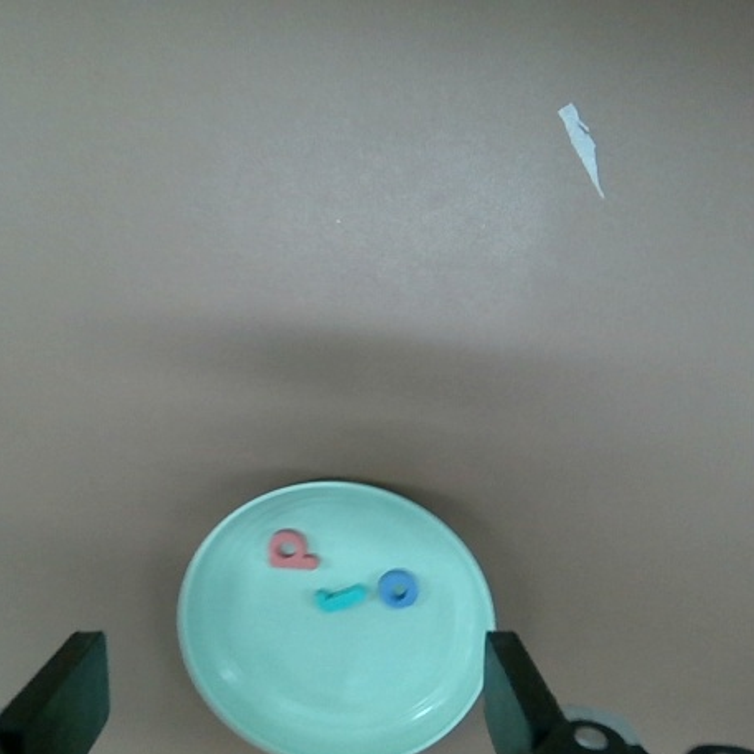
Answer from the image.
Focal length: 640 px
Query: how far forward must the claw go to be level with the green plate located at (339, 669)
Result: about 25.5 centimetres
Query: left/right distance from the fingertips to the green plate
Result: right 1.0 centimetres
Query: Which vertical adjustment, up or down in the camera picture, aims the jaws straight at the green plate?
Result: down
